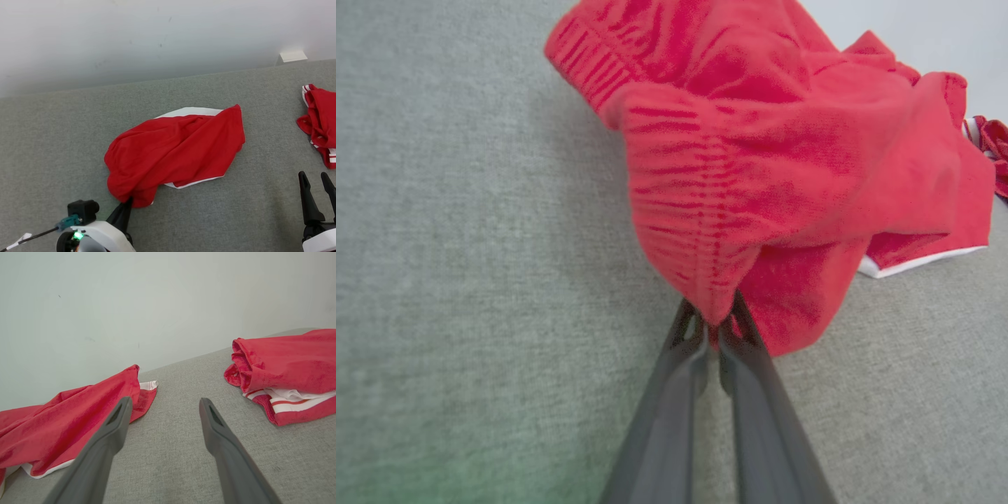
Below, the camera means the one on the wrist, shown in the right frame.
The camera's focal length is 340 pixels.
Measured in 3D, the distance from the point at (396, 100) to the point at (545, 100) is 45 mm.
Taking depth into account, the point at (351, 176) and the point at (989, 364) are 250 mm apart.
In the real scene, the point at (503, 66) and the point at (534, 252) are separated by 88 mm, point to point.
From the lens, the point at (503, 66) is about 136 mm away.
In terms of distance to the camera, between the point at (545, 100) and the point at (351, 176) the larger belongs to the point at (545, 100).
